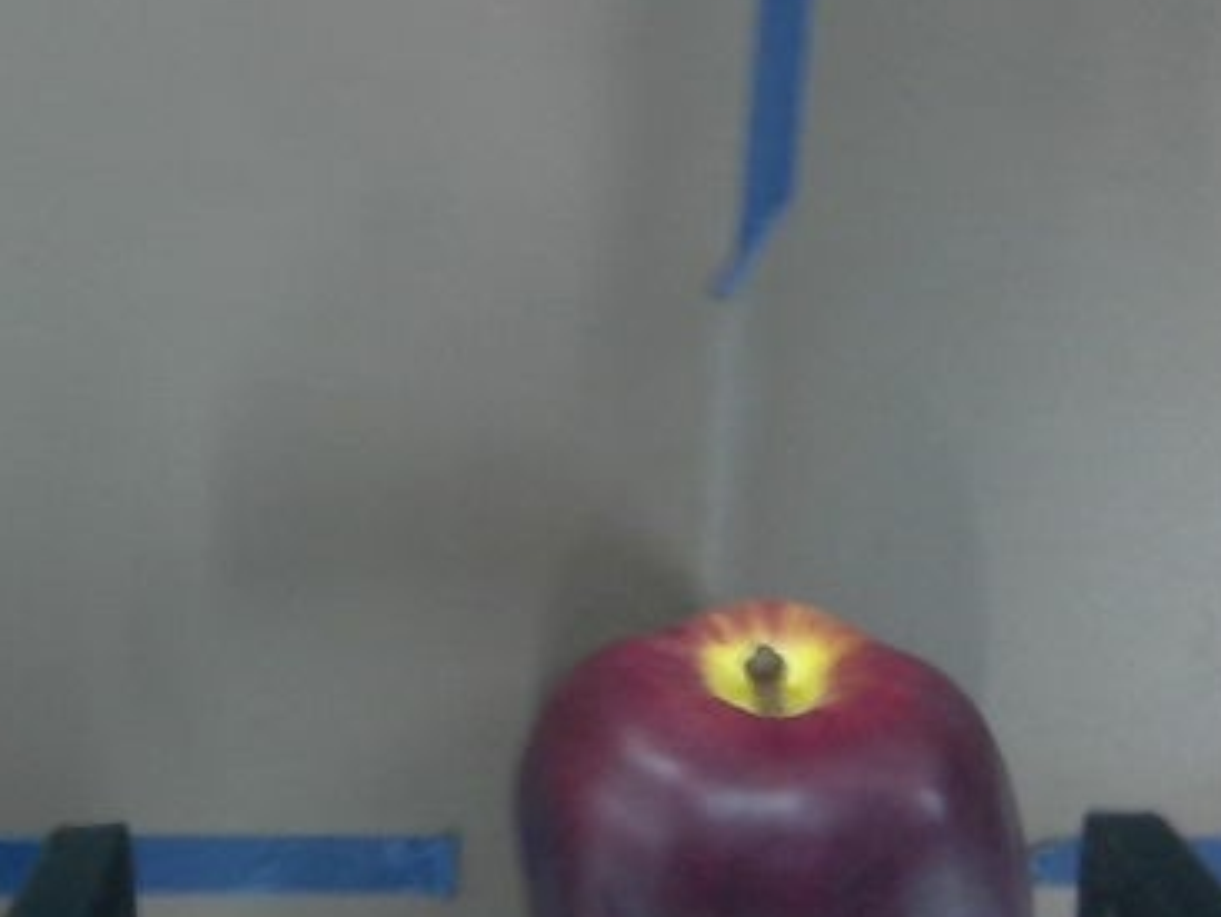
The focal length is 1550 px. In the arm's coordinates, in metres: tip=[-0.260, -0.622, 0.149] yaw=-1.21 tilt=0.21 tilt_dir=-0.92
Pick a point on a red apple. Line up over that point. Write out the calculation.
Red apple: at (775, 861)
Going straight down, the gripper lands at: (399, 557)
Gap right in the picture ≈ 0.051 m
Gap up in the picture ≈ -0.038 m
Picture right, in the arm's axes = (cos(yaw), sin(yaw)) = (cos(-1.21), sin(-1.21)) = (0.353, -0.936)
Picture up, in the arm's axes = (-sin(yaw), cos(yaw)) = (0.936, 0.353)
Move = gap right · picture right + gap up · picture up = 0.051 · (0.353, -0.936) + (-0.038) · (0.936, 0.353) = (-0.018, -0.061) m
Target = tip + move = (-0.260, -0.622) + (-0.018, -0.061) = (-0.278, -0.683) m
Distance to move = √((-0.018)² + (-0.061)²) = 0.064 m
Already lined up (within 0.02 m)? 0.064 ≥ 0.02, so no
